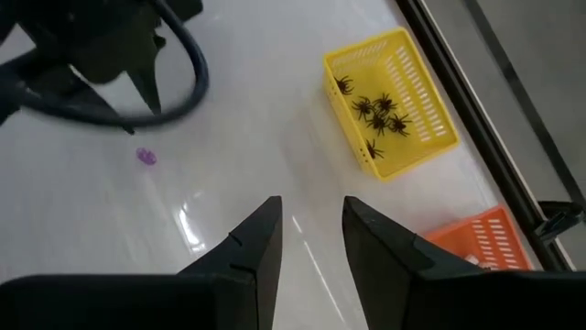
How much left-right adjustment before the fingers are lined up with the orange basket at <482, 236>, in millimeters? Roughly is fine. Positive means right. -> +226
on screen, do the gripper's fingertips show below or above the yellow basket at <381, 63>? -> below
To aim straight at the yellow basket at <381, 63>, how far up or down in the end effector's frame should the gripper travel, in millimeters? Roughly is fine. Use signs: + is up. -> +44
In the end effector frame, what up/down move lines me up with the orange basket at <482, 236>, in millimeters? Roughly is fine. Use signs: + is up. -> -156
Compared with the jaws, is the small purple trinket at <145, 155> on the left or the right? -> left
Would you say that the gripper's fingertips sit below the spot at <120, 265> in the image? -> no
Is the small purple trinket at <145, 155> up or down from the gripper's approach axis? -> down
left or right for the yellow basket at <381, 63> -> right
